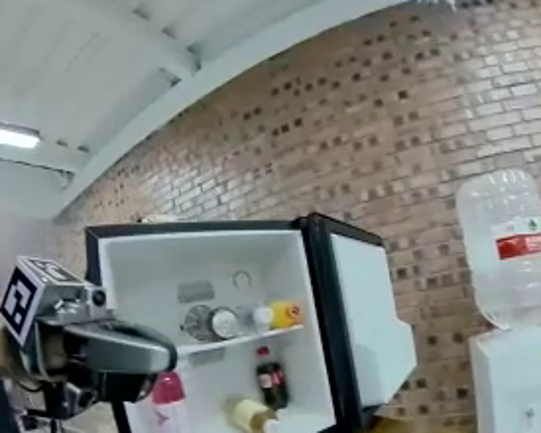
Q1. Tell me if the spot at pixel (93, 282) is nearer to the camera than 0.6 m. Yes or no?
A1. yes

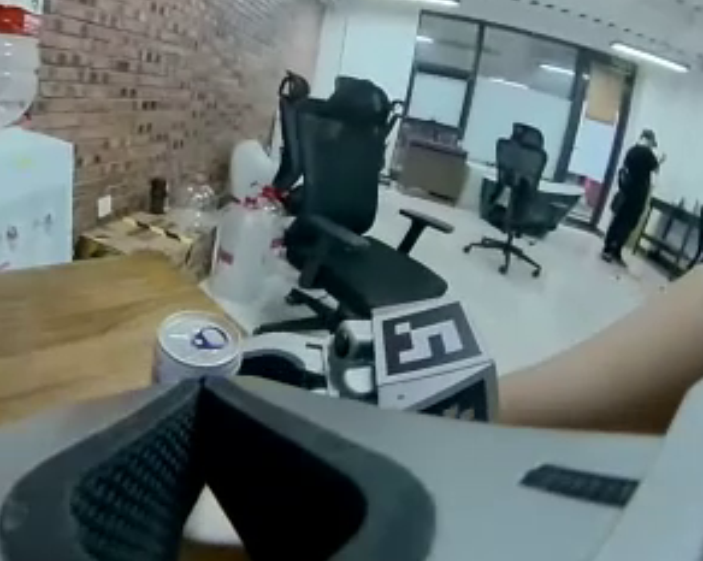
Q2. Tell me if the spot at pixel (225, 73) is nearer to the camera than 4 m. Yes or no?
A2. yes

